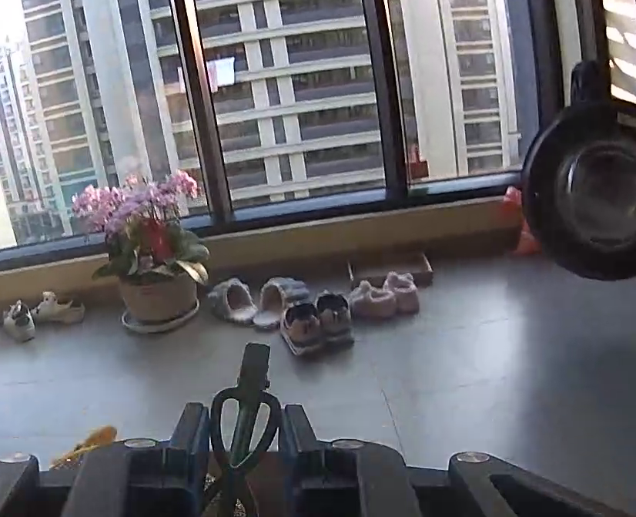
Input: What's the camera depth reading for the point at (3, 304)? Round it.
Output: 2.0 m.
Input: depth of the point at (51, 32)
Round it.
Output: 1.8 m.
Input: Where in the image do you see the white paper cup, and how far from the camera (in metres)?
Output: I can't find the white paper cup in this picture.
Input: From where this photo was taken, how far away is the flower pot? Round it.
Output: 1.8 m.
